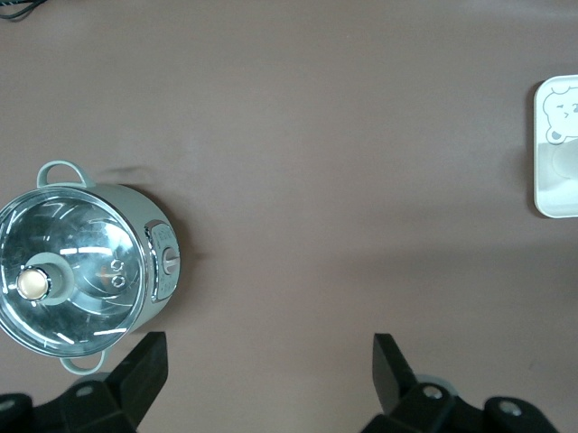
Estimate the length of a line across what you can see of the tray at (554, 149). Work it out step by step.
Actual span ≈ 22.1 cm
Opposite edges: (555, 77), (555, 217)
Span in the image = 217 - 77 = 140 px
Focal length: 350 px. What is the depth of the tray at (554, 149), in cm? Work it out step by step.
Distance from the camera = focal length × actual span / span in the image = 350 × 22.1 / 140 = 55.3 cm
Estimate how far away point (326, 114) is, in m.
0.574
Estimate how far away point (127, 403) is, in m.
0.118
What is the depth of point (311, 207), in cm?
58.8
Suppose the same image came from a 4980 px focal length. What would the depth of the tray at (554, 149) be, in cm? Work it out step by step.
Distance from the camera = focal length × actual span / span in the image = 4980 × 22.1 / 140 = 786.1 cm
